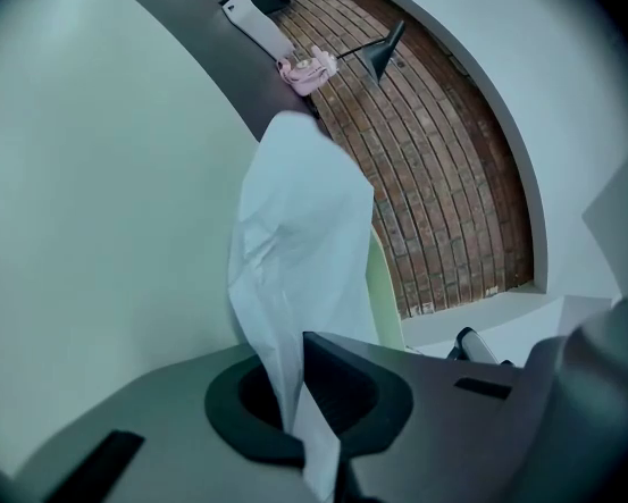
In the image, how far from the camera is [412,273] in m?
0.69

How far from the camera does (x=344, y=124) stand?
2.079 feet

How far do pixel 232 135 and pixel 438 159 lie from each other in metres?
0.75

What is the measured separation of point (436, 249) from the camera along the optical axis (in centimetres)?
63.4

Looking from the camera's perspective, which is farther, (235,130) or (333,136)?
(333,136)

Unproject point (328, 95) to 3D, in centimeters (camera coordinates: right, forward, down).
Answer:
(8.2, 61.4, -69.2)

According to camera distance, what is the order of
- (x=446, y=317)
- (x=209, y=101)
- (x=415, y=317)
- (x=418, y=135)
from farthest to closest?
1. (x=415, y=317)
2. (x=446, y=317)
3. (x=418, y=135)
4. (x=209, y=101)

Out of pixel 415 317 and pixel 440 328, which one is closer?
pixel 440 328

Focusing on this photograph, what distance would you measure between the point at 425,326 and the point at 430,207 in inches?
19.30

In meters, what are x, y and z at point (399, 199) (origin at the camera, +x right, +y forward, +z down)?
(0.342, 0.644, -0.207)

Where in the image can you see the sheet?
(302,225)

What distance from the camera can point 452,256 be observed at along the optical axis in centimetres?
61.5

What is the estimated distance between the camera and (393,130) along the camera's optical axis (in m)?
0.58

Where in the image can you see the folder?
(387, 304)

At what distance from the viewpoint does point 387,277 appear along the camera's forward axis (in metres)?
0.28

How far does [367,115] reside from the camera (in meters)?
0.59

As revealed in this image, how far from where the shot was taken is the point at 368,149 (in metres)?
0.63

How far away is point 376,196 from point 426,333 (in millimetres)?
588

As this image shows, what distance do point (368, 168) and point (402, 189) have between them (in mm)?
158
